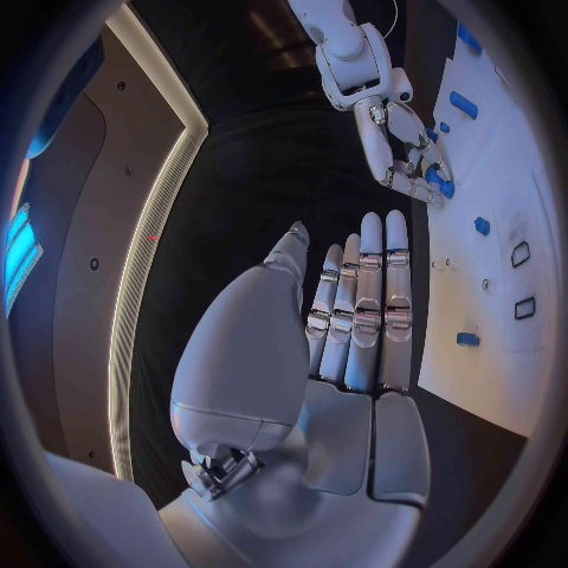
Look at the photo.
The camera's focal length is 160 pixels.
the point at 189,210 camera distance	38.1 inches
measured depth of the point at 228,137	40.6 inches
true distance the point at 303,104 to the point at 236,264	39.3 inches
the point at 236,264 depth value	28.6 inches
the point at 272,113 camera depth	36.4 inches
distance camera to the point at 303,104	33.6 inches
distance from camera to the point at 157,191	38.4 inches
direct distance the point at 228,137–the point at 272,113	14.9 inches
